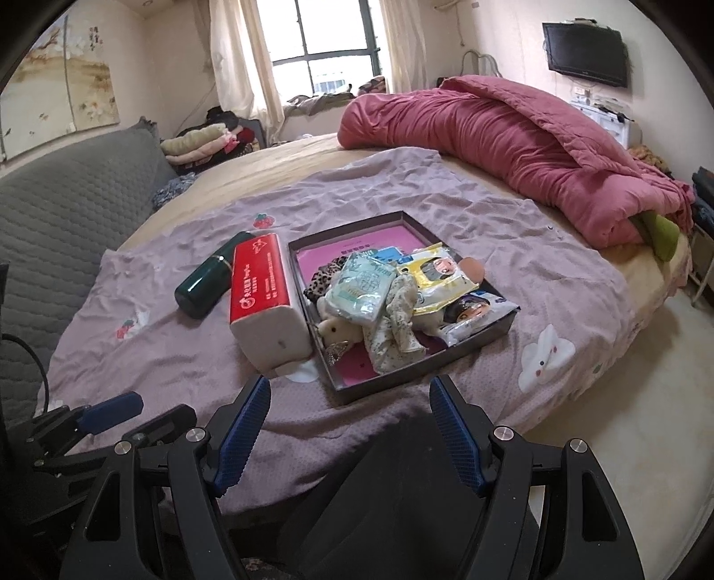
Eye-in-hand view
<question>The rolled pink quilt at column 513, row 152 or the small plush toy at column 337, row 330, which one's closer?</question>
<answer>the small plush toy</answer>
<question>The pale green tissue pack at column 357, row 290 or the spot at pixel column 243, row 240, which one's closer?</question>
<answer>the pale green tissue pack at column 357, row 290</answer>
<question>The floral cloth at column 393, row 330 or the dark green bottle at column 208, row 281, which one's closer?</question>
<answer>the floral cloth</answer>
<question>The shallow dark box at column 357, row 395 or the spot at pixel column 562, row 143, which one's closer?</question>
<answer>the shallow dark box at column 357, row 395</answer>
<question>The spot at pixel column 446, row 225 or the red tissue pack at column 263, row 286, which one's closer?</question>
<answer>the red tissue pack at column 263, row 286</answer>
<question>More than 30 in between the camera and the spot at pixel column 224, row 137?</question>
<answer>yes</answer>
